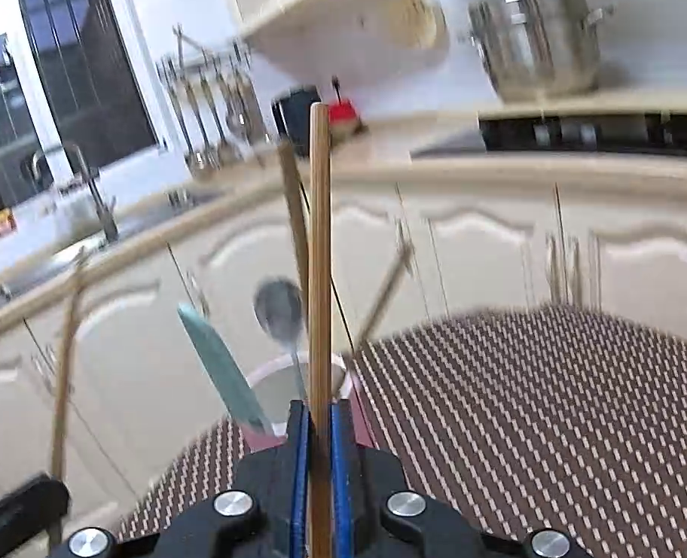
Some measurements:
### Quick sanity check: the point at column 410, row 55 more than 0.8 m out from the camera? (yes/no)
yes

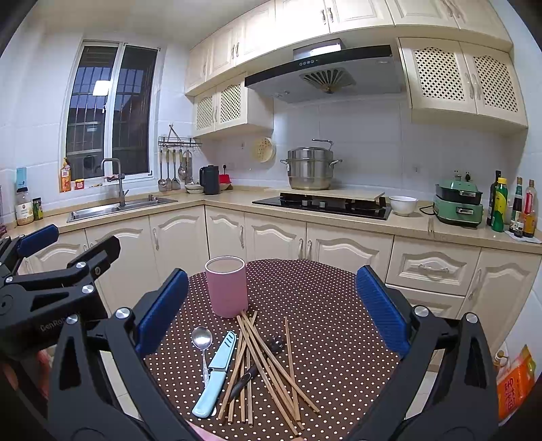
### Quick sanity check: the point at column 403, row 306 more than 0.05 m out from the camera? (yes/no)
yes

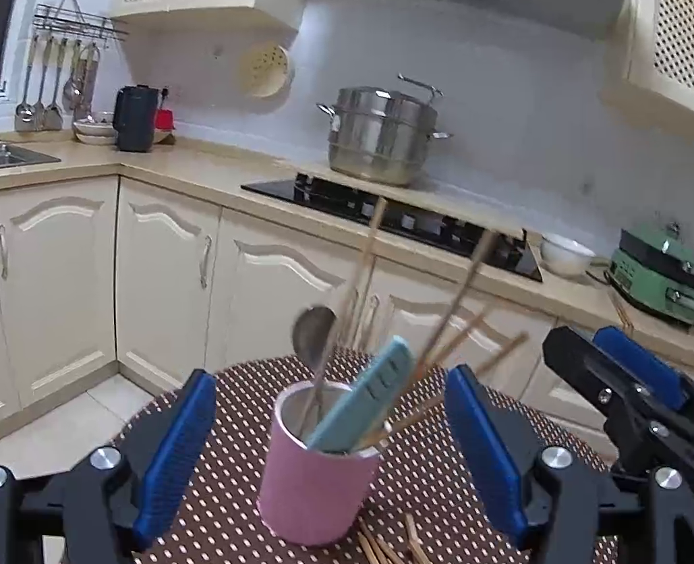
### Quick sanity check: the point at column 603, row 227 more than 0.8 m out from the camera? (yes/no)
yes

